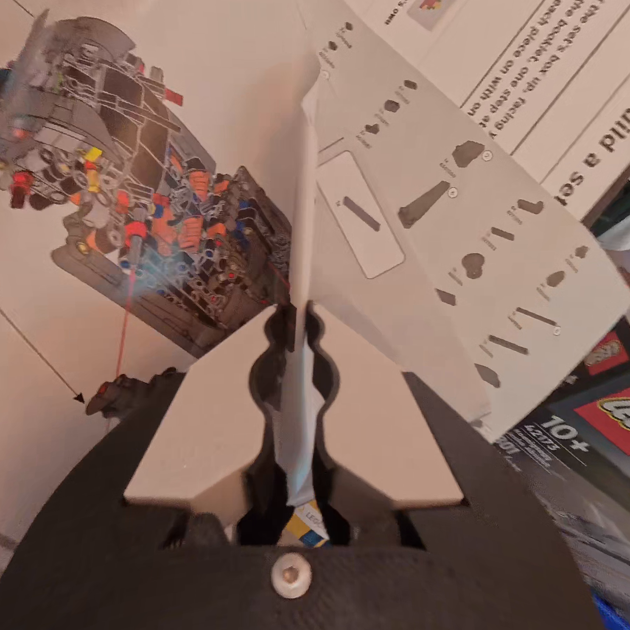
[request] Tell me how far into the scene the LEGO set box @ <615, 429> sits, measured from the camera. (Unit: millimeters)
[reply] around 201 millimeters
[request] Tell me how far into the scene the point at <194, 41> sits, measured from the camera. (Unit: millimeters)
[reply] around 124 millimeters
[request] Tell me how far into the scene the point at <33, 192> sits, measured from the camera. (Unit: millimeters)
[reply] around 98 millimeters
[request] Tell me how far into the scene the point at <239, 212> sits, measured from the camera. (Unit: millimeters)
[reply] around 140 millimeters
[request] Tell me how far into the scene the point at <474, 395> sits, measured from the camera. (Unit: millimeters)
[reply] around 164 millimeters
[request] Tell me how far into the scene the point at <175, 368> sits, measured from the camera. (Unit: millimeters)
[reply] around 128 millimeters
